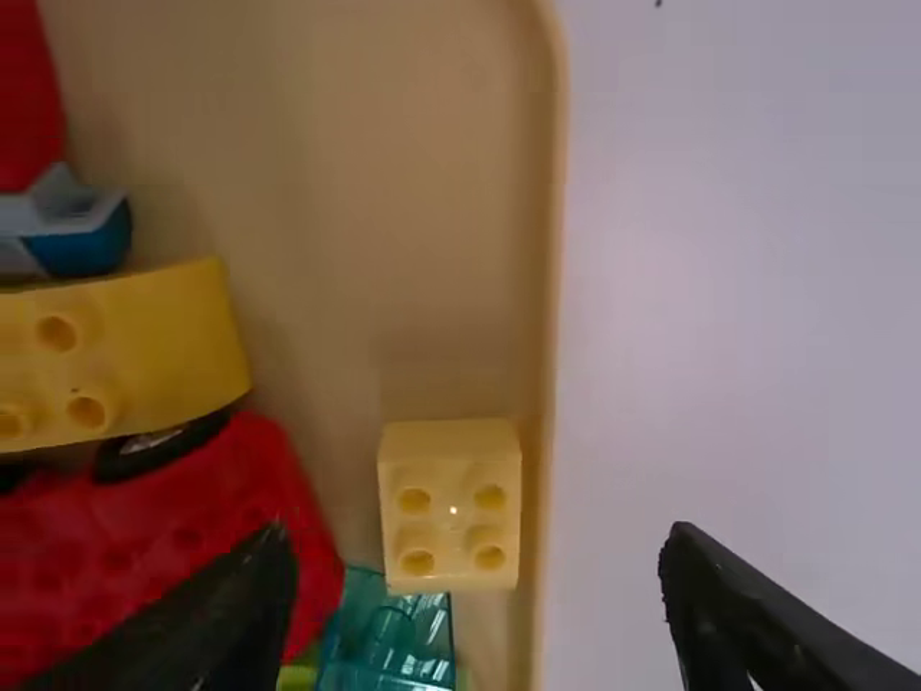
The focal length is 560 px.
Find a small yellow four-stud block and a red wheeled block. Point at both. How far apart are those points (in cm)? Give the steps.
Small yellow four-stud block: at (449, 506), depth ≈ 12.9 cm
Red wheeled block: at (160, 547), depth ≈ 11.5 cm
Difference in the image plane ≈ 5.9 cm
Depth difference = 12.9 - 11.5 = 1.4 cm
Straight-line distance = √(difference in the image plane² + depth difference²) = √(5.9² + 1.4²) = 6.1 cm
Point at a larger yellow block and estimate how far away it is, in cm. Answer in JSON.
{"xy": [114, 354], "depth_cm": 10.7}
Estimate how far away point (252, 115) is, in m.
0.115
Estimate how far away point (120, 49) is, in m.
0.109
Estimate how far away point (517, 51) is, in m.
0.114
